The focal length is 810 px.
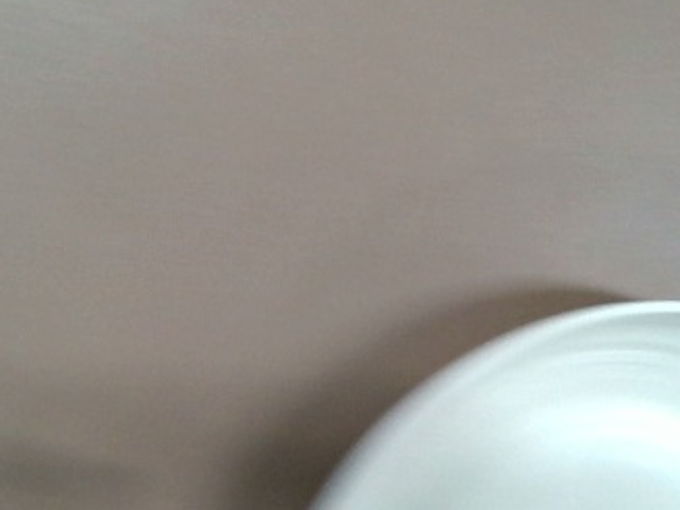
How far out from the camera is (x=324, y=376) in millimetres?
214

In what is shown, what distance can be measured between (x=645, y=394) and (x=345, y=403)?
8.6cm

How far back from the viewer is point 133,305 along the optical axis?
203 millimetres

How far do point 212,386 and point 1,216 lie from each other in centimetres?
6.8

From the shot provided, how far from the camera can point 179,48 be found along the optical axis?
202 mm

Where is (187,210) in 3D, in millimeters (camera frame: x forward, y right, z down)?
(204, -39, -11)

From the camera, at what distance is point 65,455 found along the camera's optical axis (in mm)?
202

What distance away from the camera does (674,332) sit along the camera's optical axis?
0.22 metres

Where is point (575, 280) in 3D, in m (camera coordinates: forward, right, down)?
(0.227, 0.065, 0.008)

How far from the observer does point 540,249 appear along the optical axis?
0.737ft

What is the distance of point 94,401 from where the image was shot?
0.20m

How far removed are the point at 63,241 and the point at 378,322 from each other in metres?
0.08

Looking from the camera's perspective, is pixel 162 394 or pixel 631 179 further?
pixel 631 179

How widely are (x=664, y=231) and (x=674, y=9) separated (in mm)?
61

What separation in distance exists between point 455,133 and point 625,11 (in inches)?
2.29

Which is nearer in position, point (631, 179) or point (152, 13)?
point (152, 13)

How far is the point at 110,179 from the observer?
20.0 centimetres

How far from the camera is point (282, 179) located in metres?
0.21

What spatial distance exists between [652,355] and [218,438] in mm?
121

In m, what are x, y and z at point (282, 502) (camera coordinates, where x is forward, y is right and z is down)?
(0.214, -0.016, 0.068)
